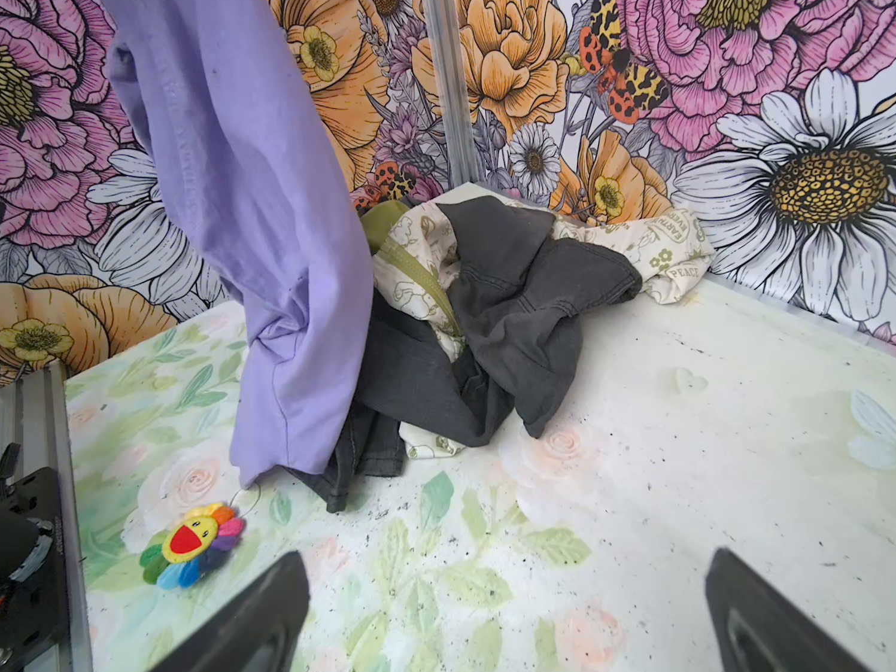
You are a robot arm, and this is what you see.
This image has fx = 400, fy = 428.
Which of the image's two halves, left or right, should you print if you want the plain lavender soft-fabric cloth at pixel column 203, row 69 in the print?
Left.

To hide the plain lavender soft-fabric cloth at pixel column 203, row 69, which half of the photo should you cover, the left or right?
Left.

